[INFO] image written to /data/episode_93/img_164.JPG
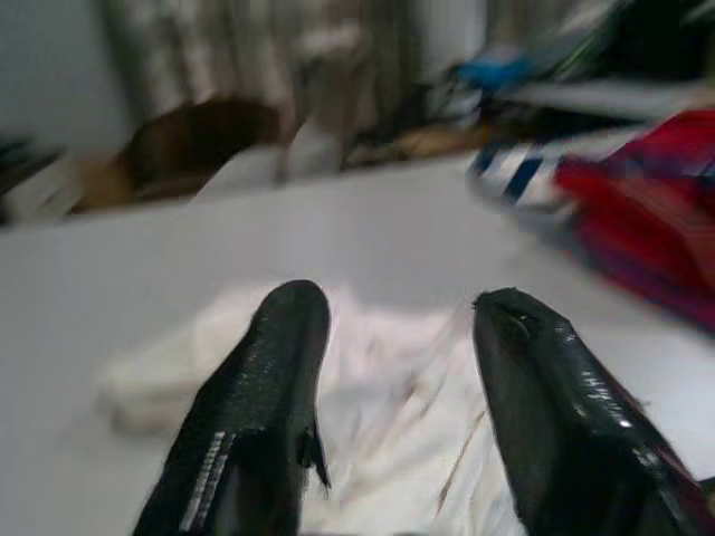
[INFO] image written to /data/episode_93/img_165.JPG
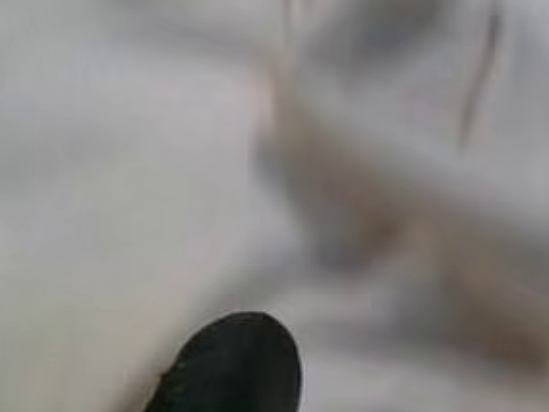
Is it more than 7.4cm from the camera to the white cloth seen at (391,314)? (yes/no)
yes
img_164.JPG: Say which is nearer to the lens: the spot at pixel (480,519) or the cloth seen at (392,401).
Of the two, the spot at pixel (480,519) and the cloth seen at (392,401), the one nearest the camera is the spot at pixel (480,519).
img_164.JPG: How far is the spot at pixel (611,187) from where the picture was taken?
The camera is separated from the spot at pixel (611,187) by 40.5cm.
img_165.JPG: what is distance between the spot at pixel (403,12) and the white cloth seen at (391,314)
In the real scene, the spot at pixel (403,12) and the white cloth seen at (391,314) are separated by 9.0cm, point to point.
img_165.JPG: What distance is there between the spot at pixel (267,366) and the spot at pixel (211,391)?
The estimated distance from the spot at pixel (211,391) to the spot at pixel (267,366) is 1.1cm.
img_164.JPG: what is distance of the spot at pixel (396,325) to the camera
Looking through the camera, the spot at pixel (396,325) is about 37.2cm away.
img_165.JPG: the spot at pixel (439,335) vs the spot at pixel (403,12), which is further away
For the spot at pixel (439,335) versus the spot at pixel (403,12), the deeper object is the spot at pixel (403,12).
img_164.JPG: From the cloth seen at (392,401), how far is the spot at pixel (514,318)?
From the cloth seen at (392,401) to the spot at pixel (514,318) it is 22.8cm.
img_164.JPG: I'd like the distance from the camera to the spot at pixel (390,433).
The camera is separated from the spot at pixel (390,433) by 27.6cm.
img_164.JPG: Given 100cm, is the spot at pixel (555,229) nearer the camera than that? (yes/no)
yes
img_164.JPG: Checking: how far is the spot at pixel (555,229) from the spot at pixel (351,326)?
The real-world distance between the spot at pixel (555,229) and the spot at pixel (351,326) is approximately 27.9cm.
